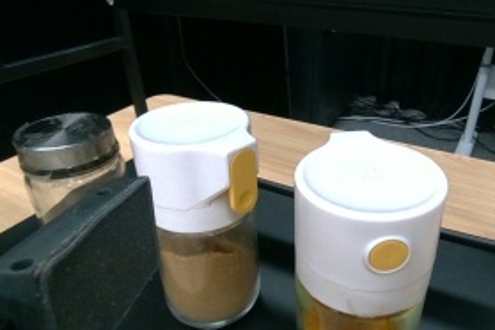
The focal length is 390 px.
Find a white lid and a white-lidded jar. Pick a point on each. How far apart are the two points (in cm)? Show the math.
White lid: pixel (192, 141), depth ≈ 15.9 cm
White-lidded jar: pixel (371, 194), depth ≈ 13.1 cm
Difference across the image ≈ 7.2 cm
Depth difference = 15.9 − 13.1 = 2.8 cm
Straight-line distance = √(difference across the image² + depth difference²) = √(7.2² + 2.8²) = 7.7 cm
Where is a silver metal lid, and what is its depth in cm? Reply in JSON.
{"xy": [68, 141], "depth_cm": 21.0}
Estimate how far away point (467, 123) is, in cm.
182.0
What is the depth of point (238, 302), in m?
0.204
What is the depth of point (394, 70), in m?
2.140
